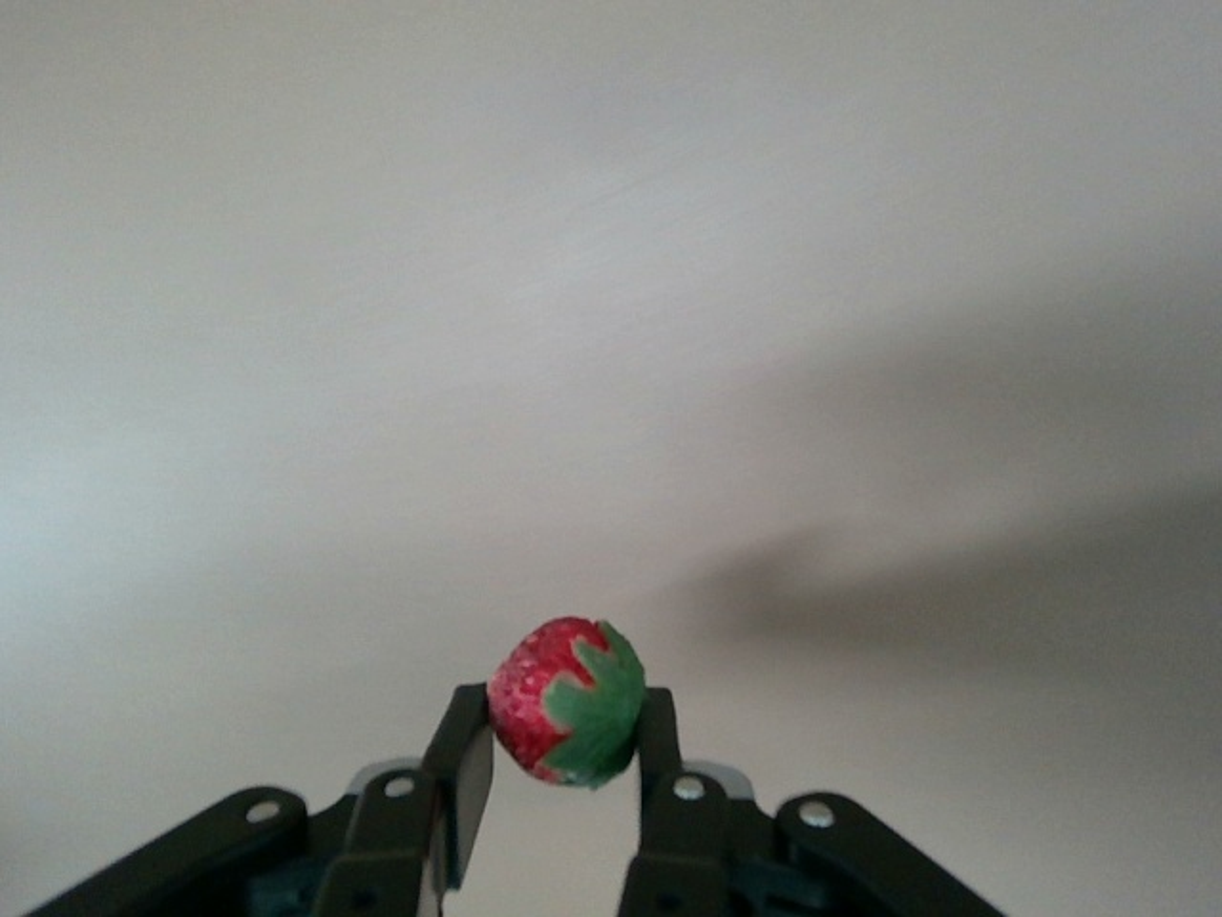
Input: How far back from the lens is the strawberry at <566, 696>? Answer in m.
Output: Depth: 0.141 metres.
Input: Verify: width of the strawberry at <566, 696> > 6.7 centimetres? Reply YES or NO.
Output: NO
